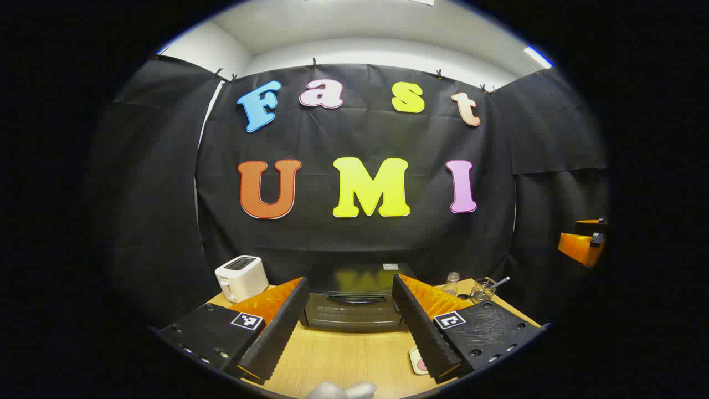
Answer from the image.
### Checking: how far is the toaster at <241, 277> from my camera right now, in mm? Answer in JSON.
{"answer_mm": 475}

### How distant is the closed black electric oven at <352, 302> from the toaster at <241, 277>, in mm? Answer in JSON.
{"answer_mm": 405}

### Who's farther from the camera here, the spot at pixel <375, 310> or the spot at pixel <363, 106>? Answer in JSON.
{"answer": "spot at pixel <363, 106>"}

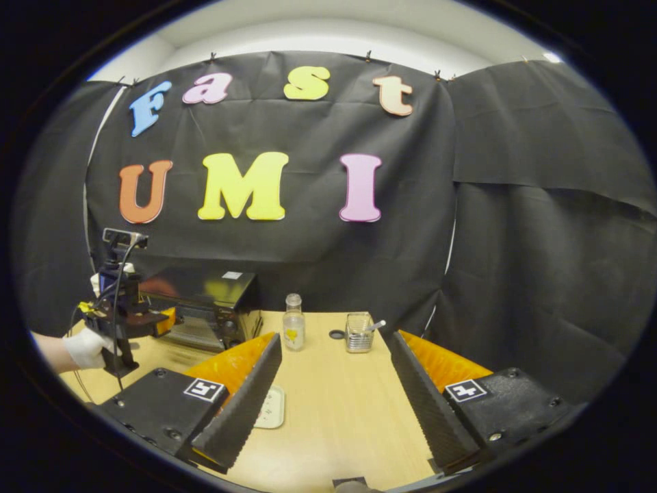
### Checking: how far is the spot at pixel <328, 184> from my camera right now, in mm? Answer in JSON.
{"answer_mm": 808}

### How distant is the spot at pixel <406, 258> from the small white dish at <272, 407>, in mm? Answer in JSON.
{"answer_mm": 775}

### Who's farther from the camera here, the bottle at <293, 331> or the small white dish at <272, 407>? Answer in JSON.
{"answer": "bottle"}

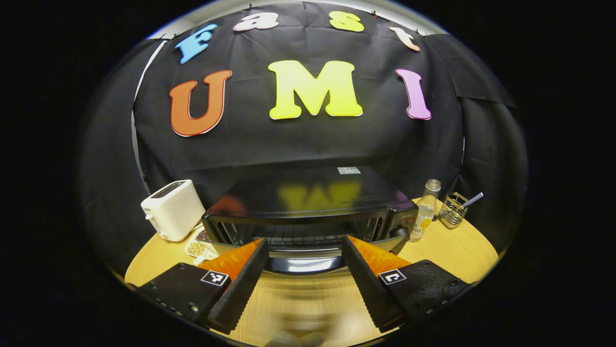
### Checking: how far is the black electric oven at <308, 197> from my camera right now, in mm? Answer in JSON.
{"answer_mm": 226}

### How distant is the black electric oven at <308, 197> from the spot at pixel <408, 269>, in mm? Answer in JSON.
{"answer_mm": 177}

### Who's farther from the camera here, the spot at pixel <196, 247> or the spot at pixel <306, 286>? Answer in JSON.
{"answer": "spot at pixel <196, 247>"}

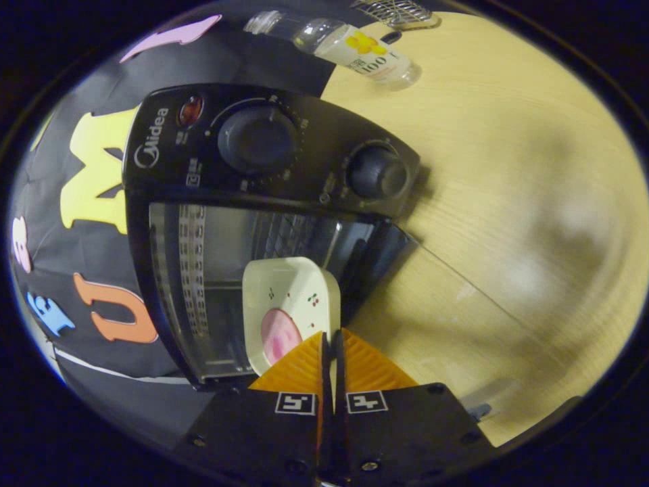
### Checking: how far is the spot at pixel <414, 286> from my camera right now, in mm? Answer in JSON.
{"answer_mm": 189}

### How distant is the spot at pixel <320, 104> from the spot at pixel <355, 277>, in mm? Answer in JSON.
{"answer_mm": 157}

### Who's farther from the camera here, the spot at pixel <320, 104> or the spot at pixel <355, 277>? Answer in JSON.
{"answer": "spot at pixel <355, 277>"}

